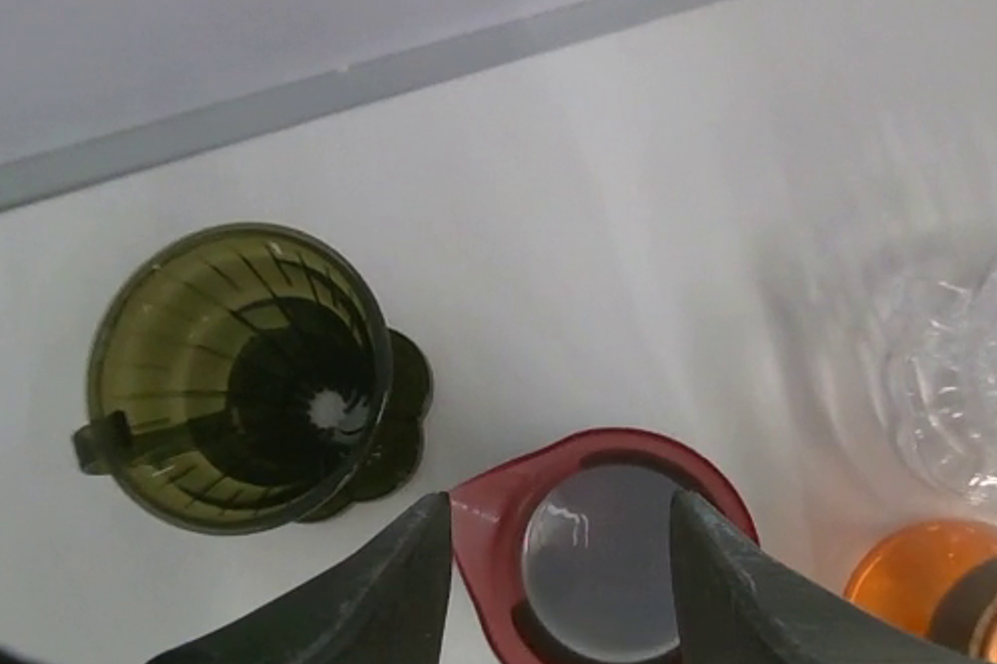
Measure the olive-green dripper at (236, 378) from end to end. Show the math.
Actual span ≈ 12.2 cm
Edge pixels: (92, 347), (422, 418)
Apparent span = √((422 - 92)² + (418 - 347)²) = 338 px
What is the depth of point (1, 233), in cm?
36.4
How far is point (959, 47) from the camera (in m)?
0.34
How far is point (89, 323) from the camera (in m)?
0.35
